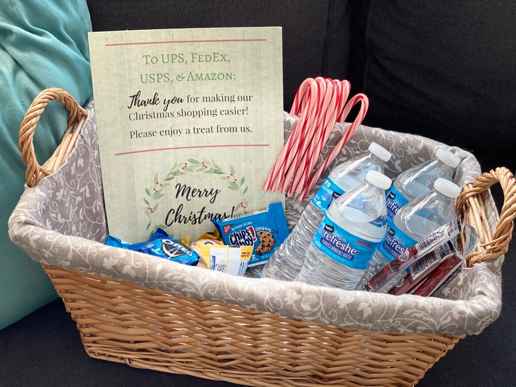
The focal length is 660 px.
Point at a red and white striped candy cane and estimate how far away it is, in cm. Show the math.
Location: (310, 129)
Endpoints: (281, 192), (330, 80)
Span in pixels = sqrt((330 - 281)^2 + (192 - 80)^2) = 122 px
Real span: about 13.3 cm
Distance from the camera = focal length * real span / span in pixels = 660 * 13.3 / 122 = 72.0 cm
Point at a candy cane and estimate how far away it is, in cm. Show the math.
Location: (324, 136)
Endpoints: (296, 191), (348, 81)
Span in pixels = sqrt((348 - 296)^2 + (191 - 81)^2) = 122 px
Real span: about 13.3 cm
Distance from the camera = focal length * real span / span in pixels = 660 * 13.3 / 122 = 72.0 cm
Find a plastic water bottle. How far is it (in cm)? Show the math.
Location: (318, 208)
Endpoints: (268, 277), (376, 143)
Span in pixels = sqrt((376 - 268)^2 + (277 - 143)^2) = 172 px
Real span: about 18.6 cm
Distance from the camera = focal length * real span / span in pixels = 660 * 18.6 / 172 = 71.4 cm
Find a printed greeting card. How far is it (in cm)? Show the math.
Location: (186, 124)
Endpoints: (144, 239), (217, 29)
Span in pixels = sqrt((217 - 144)^2 + (239 - 29)^2) = 222 px
Real span: about 23.9 cm
Distance from the camera = focal length * real span / span in pixels = 660 * 23.9 / 222 = 71.1 cm
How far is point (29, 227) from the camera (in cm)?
55.7
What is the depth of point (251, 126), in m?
0.717
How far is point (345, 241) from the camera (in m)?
0.591
